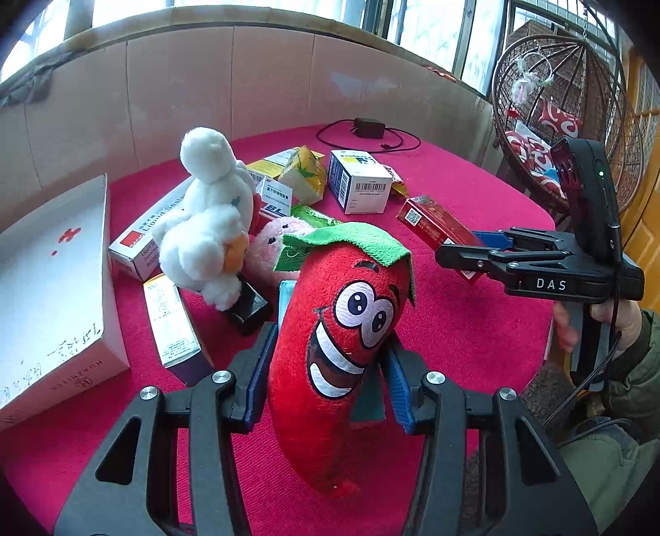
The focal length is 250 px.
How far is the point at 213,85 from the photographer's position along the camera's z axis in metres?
0.339

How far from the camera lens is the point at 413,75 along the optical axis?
2.242 ft

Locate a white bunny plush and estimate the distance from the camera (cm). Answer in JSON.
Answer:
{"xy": [206, 218], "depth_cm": 13.0}

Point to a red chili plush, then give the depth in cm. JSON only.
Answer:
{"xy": [337, 329], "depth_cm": 7.9}

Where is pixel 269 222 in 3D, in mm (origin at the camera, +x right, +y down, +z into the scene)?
(-48, -40, 206)

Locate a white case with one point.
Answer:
[50,288]

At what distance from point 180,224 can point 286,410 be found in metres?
0.118

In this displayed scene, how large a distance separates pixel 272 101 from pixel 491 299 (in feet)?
1.746

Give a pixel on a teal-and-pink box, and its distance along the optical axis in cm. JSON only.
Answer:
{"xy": [367, 400], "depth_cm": 10.1}

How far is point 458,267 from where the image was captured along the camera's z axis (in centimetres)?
17.7

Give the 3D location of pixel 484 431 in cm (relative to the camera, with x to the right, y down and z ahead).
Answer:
(5.3, 5.5, 6.1)

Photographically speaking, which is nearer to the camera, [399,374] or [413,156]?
[399,374]

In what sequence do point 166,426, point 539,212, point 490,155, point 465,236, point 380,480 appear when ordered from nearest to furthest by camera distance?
point 166,426 → point 380,480 → point 465,236 → point 539,212 → point 490,155

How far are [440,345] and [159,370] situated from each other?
203 millimetres

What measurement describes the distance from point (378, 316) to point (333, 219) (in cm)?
18.4

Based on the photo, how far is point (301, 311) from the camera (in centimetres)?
8.4

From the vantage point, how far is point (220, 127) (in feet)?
1.336

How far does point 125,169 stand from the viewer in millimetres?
313

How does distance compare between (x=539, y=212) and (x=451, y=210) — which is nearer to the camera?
(x=451, y=210)

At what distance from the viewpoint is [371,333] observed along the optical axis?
0.274 ft

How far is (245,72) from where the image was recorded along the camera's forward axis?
362 millimetres
